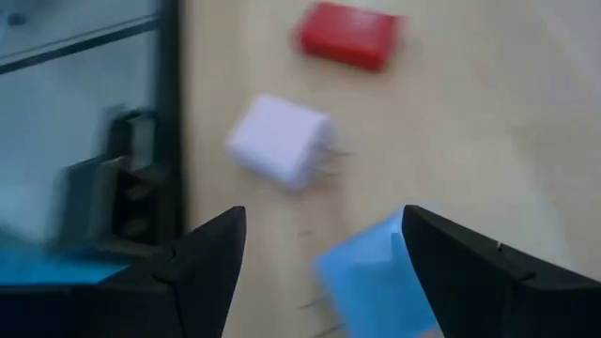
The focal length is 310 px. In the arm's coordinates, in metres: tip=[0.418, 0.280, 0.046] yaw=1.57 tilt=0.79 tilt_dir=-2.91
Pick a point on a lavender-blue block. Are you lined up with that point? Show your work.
Lavender-blue block: at (377, 276)
Spot straight below the gripper: (343, 243)
Offset right in the picture ≈ 0.016 m
Offset up in the picture ≈ -0.018 m
Picture right, in the arm's axes = (cos(yaw), sin(yaw)) = (cos(1.57), sin(1.57)) = (0.001, 1.000)
Picture up, in the arm's axes = (-sin(yaw), cos(yaw)) = (-1.000, 0.001)
Move = offset right * picture right + offset up * picture up = 0.016 * (0.001, 1.000) + (-0.018) * (-1.000, 0.001) = (0.018, 0.016) m
Target = tip + move = (0.418, 0.280) + (0.018, 0.016) = (0.436, 0.296) m
Length of the move = sqrt(0.018^2 + 0.016^2) = 0.024 m
Lined up (within 0.02 m)? 0.024 >= 0.02, so no
